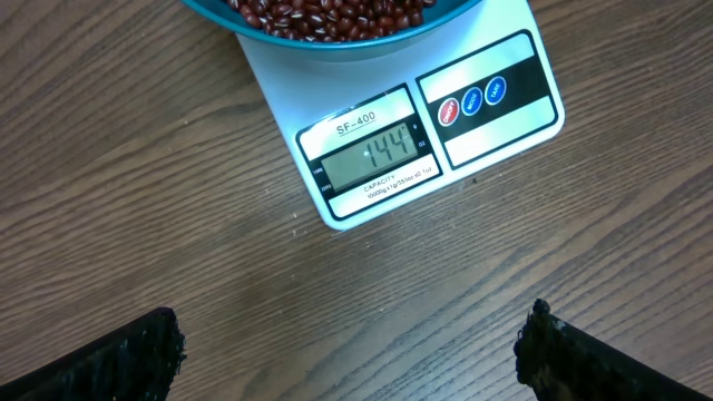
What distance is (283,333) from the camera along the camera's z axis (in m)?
0.23

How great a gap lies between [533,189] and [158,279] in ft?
0.79

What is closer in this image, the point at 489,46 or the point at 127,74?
the point at 489,46

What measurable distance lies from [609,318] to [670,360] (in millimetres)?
48

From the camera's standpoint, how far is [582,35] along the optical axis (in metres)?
0.22

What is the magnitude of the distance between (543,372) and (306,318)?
6.36 inches

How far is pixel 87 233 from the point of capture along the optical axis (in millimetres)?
224

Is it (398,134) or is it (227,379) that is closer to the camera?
(398,134)

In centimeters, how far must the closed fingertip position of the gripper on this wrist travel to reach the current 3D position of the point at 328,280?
13.4

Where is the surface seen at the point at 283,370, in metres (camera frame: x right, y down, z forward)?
(-0.048, 0.108, 0.230)

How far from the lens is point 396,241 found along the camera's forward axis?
8.88 inches

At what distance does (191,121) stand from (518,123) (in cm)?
19.5

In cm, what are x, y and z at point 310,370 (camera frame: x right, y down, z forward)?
(-3.1, 10.8, 23.0)

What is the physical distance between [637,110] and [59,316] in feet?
1.26

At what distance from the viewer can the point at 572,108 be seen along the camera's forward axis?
221mm

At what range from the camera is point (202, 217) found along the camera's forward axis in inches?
8.83

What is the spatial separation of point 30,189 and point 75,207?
29 millimetres

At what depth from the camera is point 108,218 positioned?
0.22 m

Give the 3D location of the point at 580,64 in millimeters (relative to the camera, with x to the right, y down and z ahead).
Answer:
(137, -84, 220)

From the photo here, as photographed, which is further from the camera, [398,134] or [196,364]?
[196,364]

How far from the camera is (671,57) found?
22.0 cm

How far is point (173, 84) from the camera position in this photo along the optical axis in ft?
0.72

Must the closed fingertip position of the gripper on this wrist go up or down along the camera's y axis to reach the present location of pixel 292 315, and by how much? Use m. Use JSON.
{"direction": "down", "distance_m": 0.038}

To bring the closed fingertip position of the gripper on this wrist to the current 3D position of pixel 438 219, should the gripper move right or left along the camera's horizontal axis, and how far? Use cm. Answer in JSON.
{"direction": "right", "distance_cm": 5.1}

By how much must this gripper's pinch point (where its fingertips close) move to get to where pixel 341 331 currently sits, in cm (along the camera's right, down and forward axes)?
(-1.0, 4.8, 13.3)
